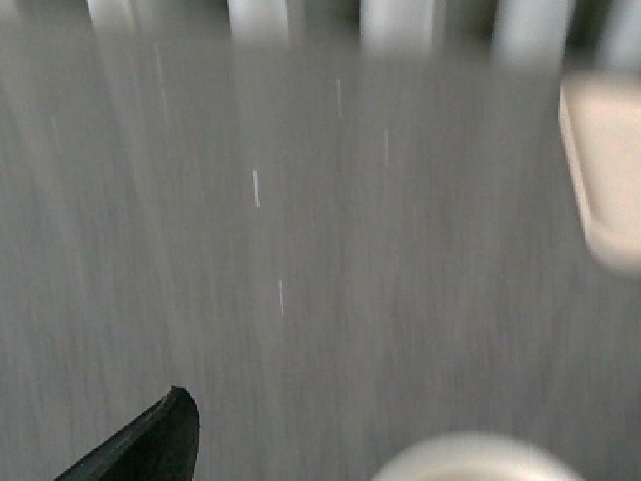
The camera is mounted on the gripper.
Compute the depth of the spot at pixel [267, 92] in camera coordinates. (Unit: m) 0.473 metres
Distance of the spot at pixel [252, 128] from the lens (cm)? 44.9 centimetres
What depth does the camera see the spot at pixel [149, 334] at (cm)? 33.8 centimetres
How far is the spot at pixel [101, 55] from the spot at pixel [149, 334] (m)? 0.259 metres
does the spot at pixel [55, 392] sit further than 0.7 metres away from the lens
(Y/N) N
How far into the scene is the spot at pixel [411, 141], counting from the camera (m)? 0.434 metres
